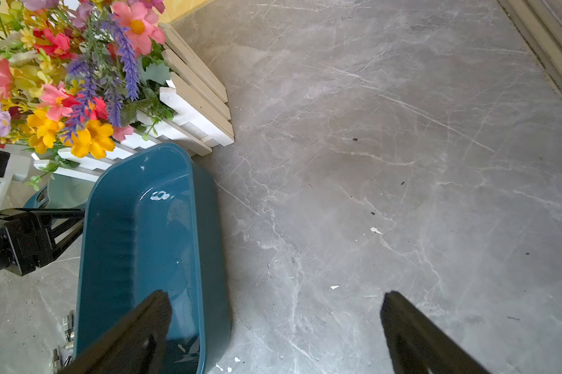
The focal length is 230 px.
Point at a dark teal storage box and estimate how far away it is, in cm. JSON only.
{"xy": [153, 234], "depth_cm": 32.5}
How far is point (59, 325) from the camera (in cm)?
34.7
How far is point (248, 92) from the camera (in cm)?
33.8
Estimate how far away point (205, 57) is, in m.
0.390
